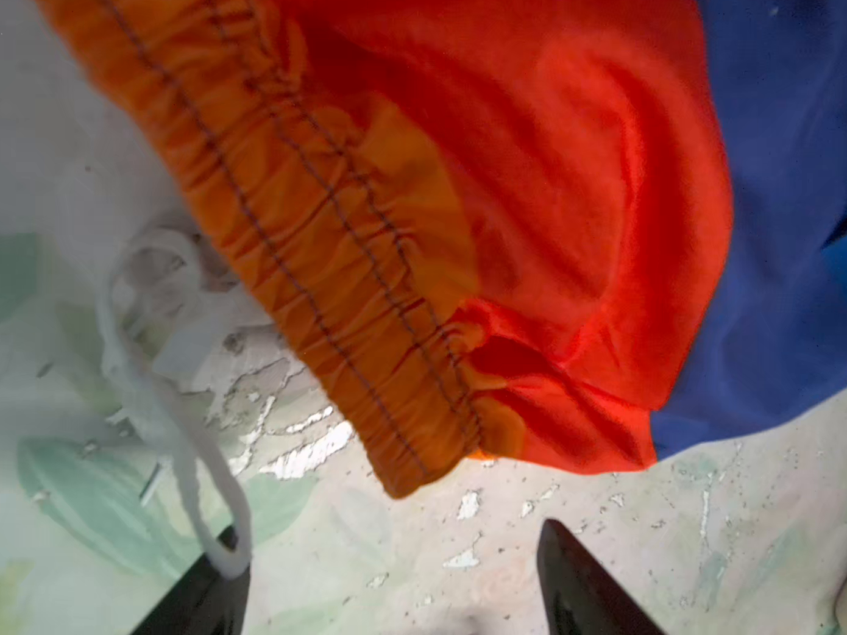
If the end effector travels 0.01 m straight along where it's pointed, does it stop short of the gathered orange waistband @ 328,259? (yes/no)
Yes
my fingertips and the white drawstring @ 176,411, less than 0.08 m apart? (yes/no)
Yes
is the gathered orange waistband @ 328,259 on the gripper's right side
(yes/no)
No
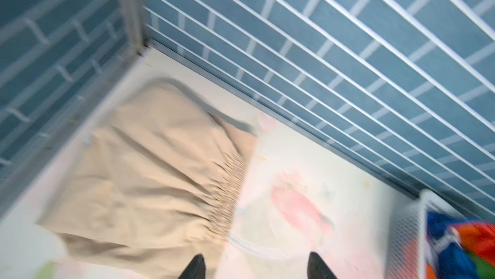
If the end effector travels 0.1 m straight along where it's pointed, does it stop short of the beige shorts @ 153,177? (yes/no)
Yes
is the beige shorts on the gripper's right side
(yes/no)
No
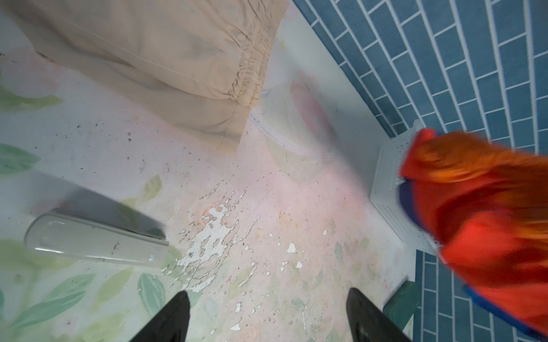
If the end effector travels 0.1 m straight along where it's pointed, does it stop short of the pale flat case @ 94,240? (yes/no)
No
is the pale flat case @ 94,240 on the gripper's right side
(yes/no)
No
